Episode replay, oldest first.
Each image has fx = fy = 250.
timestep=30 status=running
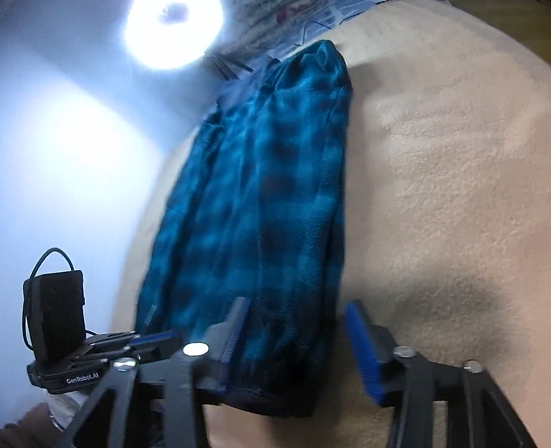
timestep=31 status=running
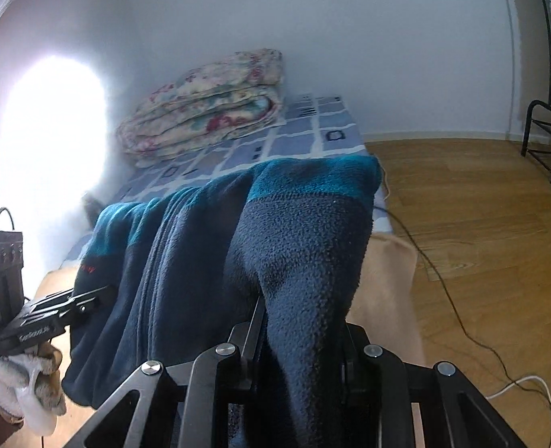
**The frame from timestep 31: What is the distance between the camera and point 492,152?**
0.958 m

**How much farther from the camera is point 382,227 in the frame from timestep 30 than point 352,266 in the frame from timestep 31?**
0.079 m

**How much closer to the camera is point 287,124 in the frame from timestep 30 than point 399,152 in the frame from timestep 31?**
0.839 m

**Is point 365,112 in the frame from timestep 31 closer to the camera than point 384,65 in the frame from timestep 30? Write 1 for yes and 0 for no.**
0

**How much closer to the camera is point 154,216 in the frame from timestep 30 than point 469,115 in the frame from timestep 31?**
0.464 m

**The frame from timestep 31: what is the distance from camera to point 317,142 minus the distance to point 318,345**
0.597 m

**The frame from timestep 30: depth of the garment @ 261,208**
0.226 m

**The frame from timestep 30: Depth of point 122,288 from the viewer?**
0.574 m

